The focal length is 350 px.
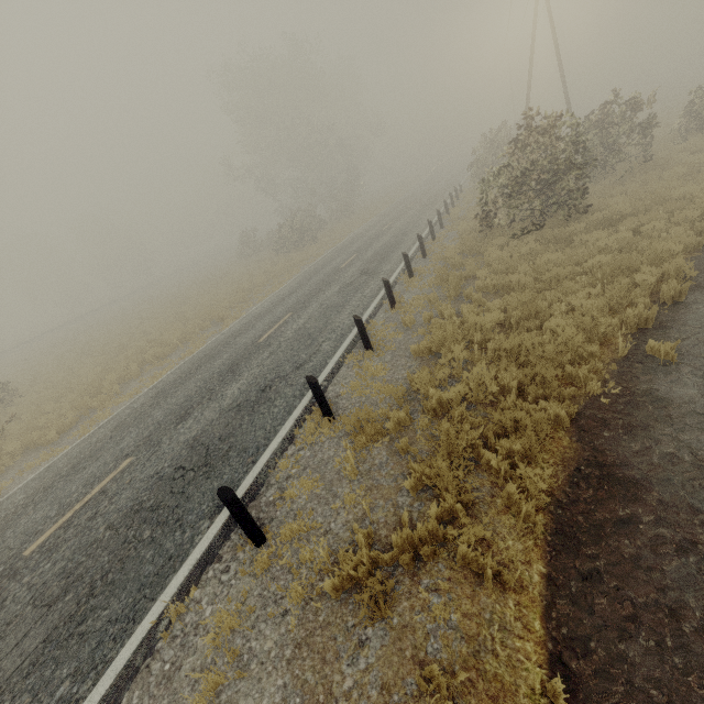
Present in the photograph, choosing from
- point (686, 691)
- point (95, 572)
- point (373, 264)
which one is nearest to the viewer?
point (686, 691)

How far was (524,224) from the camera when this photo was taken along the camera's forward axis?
13906mm

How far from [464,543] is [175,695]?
3.41 metres

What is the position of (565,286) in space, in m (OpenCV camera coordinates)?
(4.85, -1.48, 7.98)

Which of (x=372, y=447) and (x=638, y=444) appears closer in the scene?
(x=638, y=444)

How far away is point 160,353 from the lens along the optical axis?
1522 cm

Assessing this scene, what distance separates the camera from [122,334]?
74.4 ft

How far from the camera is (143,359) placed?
1633cm

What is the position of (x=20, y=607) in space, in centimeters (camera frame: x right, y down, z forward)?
(-479, 369, 508)

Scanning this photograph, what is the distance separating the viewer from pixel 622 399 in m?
5.26

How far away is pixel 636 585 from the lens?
3342mm

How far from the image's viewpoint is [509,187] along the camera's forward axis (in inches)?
442

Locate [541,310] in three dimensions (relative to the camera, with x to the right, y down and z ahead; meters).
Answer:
(3.94, -0.86, 7.32)

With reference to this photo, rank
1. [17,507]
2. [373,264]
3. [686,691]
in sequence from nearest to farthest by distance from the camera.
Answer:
1. [686,691]
2. [17,507]
3. [373,264]

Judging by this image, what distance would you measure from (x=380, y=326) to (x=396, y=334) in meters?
1.08

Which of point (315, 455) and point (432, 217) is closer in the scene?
point (315, 455)

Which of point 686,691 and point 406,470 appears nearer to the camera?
point 686,691

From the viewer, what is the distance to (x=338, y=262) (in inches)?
750

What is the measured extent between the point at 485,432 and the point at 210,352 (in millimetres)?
10552

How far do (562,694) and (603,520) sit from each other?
1.82 meters

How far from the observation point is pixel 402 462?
5.38m

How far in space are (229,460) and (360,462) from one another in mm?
2621
